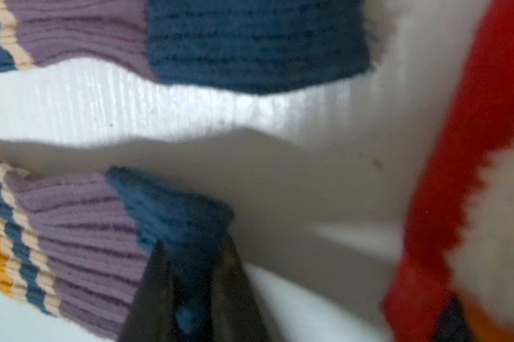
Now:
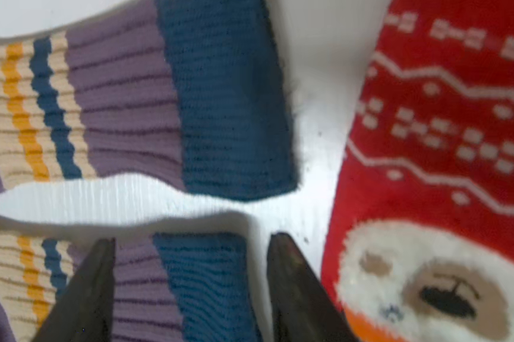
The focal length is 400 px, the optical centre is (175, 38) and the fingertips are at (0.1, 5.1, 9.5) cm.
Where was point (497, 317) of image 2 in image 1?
out of view
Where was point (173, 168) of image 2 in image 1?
[133, 39]
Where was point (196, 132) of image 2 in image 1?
out of view
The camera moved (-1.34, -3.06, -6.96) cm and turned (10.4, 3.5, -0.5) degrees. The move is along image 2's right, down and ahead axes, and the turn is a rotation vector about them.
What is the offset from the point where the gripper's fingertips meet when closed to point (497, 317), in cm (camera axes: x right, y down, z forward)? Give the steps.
In image 1: out of view, so can't triangulate
Estimated depth: about 10.4 cm
Right of the camera: about 8.4 cm
Down from the camera: about 6.8 cm
From the fingertips = (right, down, depth) - fingertips = (8.4, 6.8, 10.4) - (0.1, 5.1, 9.5) = (8.3, 1.7, 0.9) cm
Between the fingers? no
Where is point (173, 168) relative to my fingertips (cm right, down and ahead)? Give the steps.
In image 1: (133, 39)
Lens distortion: small
Without the rotation = (133, 39) rotated by (-10.4, -3.5, 0.5) degrees = (107, 112)
Disparity in x = 107 - 173 = -66 px
Pixels from centre = 107 - 175 = -68 px
Depth = (focal length * move right - pixels from centre * move ahead) / disparity = (400 * (-1.34) - (-68) * (-6.96)) / (-66) = (-536 - 473.28) / (-66) = -1009.28 / (-66) = 15.3 cm
Right of the camera: about -0.1 cm
Down from the camera: about 4.7 cm
From the fingertips = (right, down, depth) - fingertips = (-0.1, 4.7, 15.3) - (0.1, 5.1, 9.5) = (-0.2, -0.4, 5.8) cm
Between the fingers? no
